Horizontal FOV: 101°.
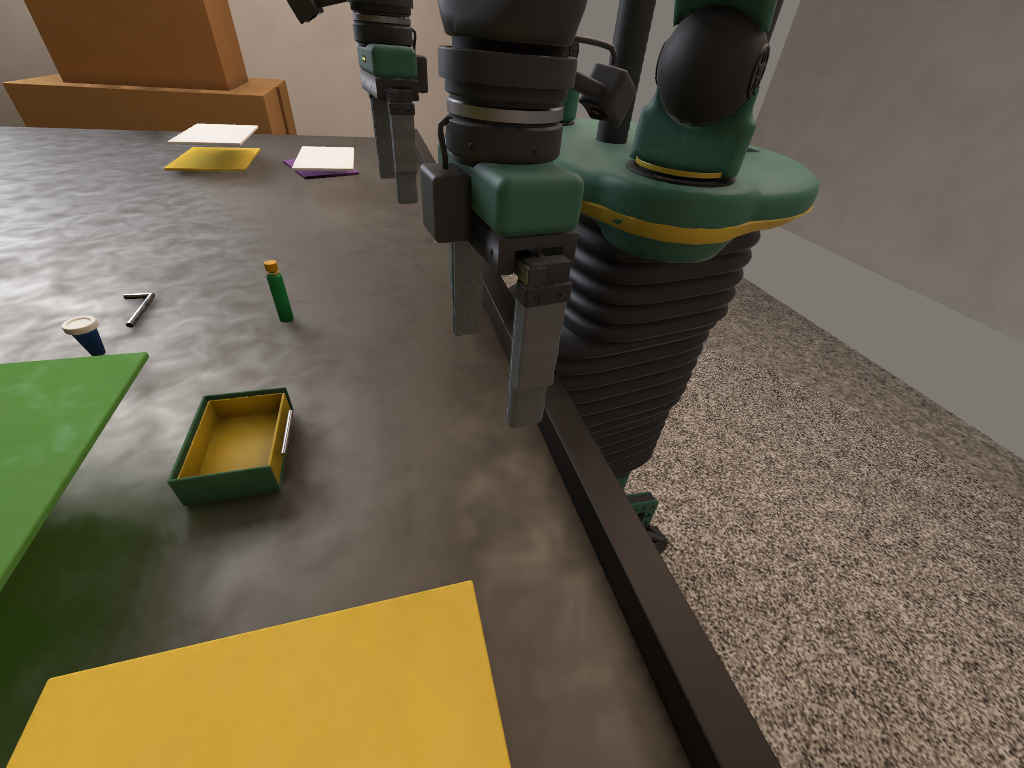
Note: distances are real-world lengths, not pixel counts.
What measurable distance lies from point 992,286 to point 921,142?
43.73 inches

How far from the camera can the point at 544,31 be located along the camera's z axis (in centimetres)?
18.6

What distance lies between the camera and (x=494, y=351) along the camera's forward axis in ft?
2.252

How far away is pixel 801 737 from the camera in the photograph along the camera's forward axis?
990 millimetres

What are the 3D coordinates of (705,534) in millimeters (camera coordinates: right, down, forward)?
(634, 493, 1394)

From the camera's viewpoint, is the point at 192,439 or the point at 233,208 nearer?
the point at 192,439

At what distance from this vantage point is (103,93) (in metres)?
1.713

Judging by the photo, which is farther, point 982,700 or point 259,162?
point 259,162

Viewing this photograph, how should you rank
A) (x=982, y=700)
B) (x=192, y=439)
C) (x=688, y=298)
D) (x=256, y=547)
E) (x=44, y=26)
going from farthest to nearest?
(x=44, y=26) > (x=982, y=700) > (x=688, y=298) > (x=192, y=439) > (x=256, y=547)

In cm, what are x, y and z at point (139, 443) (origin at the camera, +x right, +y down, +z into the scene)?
(-43.0, 6.9, 49.1)

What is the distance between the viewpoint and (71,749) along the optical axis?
246mm

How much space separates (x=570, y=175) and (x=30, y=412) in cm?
53.7

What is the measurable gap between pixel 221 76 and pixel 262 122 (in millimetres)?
227

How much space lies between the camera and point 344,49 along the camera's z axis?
257.6cm

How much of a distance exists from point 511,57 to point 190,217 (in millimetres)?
1190

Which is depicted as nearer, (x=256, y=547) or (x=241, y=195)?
(x=256, y=547)

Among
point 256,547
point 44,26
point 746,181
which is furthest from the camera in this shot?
point 44,26

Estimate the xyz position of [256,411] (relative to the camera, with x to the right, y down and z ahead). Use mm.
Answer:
(-317, 34, 529)

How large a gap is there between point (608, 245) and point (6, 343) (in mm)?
890

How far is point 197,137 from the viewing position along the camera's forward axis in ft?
4.249

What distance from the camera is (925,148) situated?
2941mm

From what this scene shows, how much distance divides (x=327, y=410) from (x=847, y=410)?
7.445 feet

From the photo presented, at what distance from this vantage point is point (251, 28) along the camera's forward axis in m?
2.415
